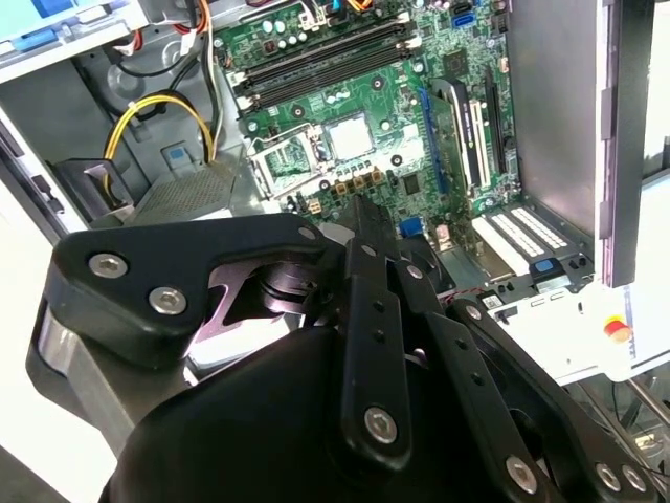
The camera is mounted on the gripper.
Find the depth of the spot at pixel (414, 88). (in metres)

0.374 metres

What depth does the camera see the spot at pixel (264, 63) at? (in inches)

13.6 inches

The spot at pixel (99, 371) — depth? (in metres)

0.069 metres

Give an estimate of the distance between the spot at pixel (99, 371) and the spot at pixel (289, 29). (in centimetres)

33.3 centimetres

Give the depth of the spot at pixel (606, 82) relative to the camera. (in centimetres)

23.8 centimetres

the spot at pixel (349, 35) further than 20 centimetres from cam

yep

